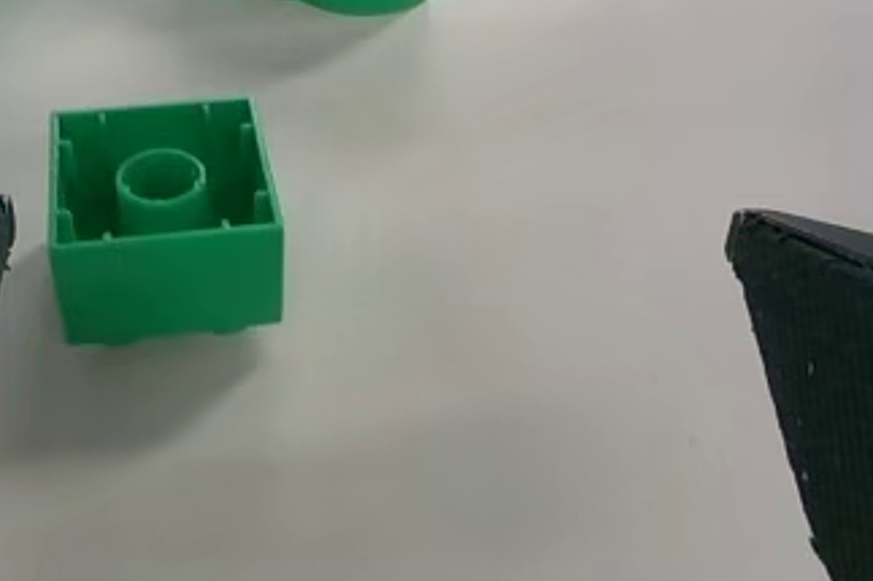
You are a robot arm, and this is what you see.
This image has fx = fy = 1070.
the square green brick at (166, 217) real width - 3.1cm
camera-to-square green brick at (166, 217) distance - 15.0cm
